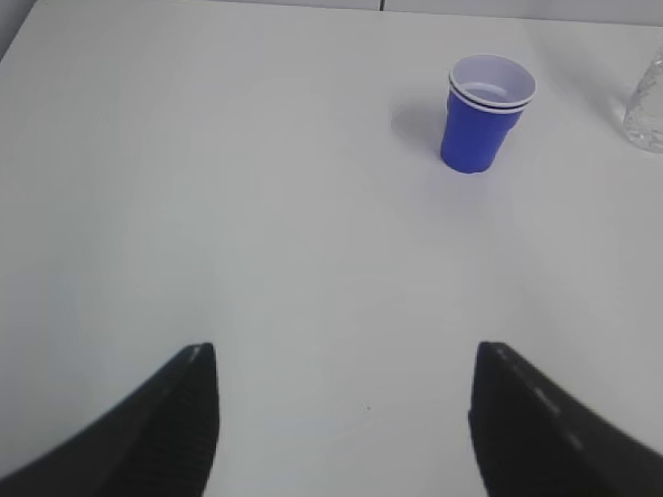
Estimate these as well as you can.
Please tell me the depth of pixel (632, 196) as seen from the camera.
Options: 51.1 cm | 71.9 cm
51.1 cm

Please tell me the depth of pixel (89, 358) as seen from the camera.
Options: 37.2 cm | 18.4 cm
37.2 cm

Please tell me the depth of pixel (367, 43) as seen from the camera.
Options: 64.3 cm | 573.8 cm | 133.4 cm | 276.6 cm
64.3 cm

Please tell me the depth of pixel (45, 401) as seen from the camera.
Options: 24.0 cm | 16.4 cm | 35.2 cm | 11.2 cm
35.2 cm

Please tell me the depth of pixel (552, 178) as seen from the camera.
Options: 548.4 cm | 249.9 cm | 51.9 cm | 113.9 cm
51.9 cm

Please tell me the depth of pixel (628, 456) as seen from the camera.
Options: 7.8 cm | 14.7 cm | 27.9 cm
7.8 cm

